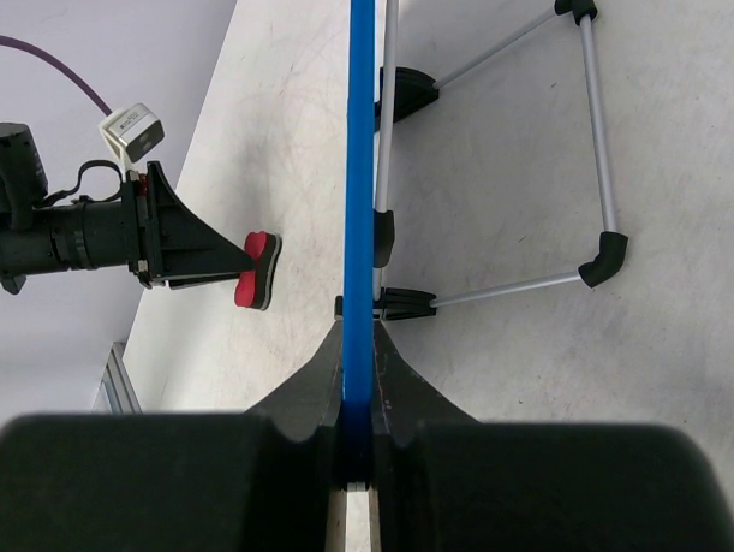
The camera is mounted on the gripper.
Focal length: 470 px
Question: Give the range difference of the spot at (167, 158) relative to the spot at (422, 73). Answer in meters.
Answer: Around 0.45 metres, I think.

Question: Give the range difference of the spot at (312, 209) relative to the spot at (427, 70). Answer in meters.
Answer: Around 0.08 metres, I think.

Question: Give the range difference of the spot at (282, 55) relative to the spot at (461, 6). Answer in meters.
Answer: Around 0.21 metres, I think.

Question: If I'm looking through this camera, how far away is the spot at (452, 208) in meters?
Answer: It's 0.28 metres away.

Question: The spot at (282, 55) and the spot at (461, 6): distance in meters?
Answer: Best guess: 0.27 metres.

